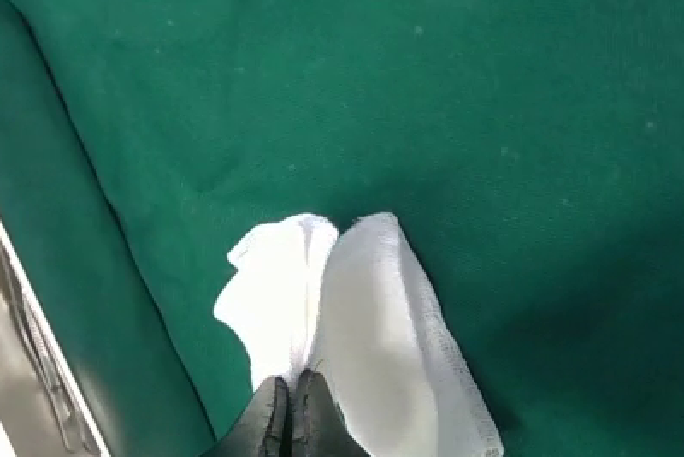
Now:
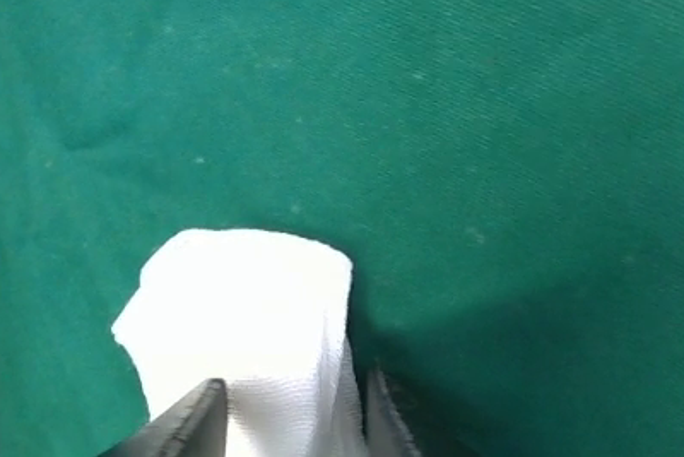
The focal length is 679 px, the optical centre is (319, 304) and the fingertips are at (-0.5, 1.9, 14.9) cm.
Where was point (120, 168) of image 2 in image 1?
[240, 195]
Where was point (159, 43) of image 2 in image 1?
[239, 83]
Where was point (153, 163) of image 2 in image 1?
[261, 182]
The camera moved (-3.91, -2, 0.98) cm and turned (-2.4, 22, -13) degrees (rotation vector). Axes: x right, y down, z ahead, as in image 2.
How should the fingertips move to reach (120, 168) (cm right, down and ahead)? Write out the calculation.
Same point in image 1: (240, 195)
Lens distortion: small
Corrected for the turn = (240, 195) rotated by (2.4, -22, 13) degrees = (-15, 101)
Disparity in x = -15 - 120 = -135 px
Pixels from centre = -15 - 319 = -334 px
Depth = (focal length * move right - pixels from centre * move ahead) / disparity = (679 * (-3.91) - (-334) * 0.98) / (-135) = (-2654.89 - (-327.32)) / (-135) = -2327.57 / (-135) = 17.2 cm
Right of the camera = (x - centre x) * depth / focal length = (120 - 319) * 17.2 / 679 = -5.0 cm
Down from the camera = (y - centre y) * depth / focal length = (168 - 304) * 17.2 / 679 = -3.4 cm
Offset = (right, down, depth) - fingertips = (-5.0, -3.4, 17.2) - (-0.5, 1.9, 14.9) = (-4.5, -5.3, 2.3) cm
Between the fingers? no
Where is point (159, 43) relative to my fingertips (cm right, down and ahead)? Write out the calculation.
Same point in image 1: (239, 83)
Lens distortion: small
Corrected for the turn = (239, 83) rotated by (2.4, -22, 13) degrees = (12, -23)
Disparity in x = 12 - 159 = -147 px
Pixels from centre = 12 - 319 = -307 px
Depth = (focal length * move right - pixels from centre * move ahead) / disparity = (679 * (-3.91) - (-307) * 0.98) / (-147) = (-2654.89 - (-300.86)) / (-147) = -2354.03 / (-147) = 16.0 cm
Right of the camera = (x - centre x) * depth / focal length = (159 - 319) * 16.0 / 679 = -3.8 cm
Down from the camera = (y - centre y) * depth / focal length = (43 - 304) * 16.0 / 679 = -6.2 cm
Offset = (right, down, depth) - fingertips = (-3.8, -6.2, 16.0) - (-0.5, 1.9, 14.9) = (-3.3, -8.1, 1.1) cm
Between the fingers? no
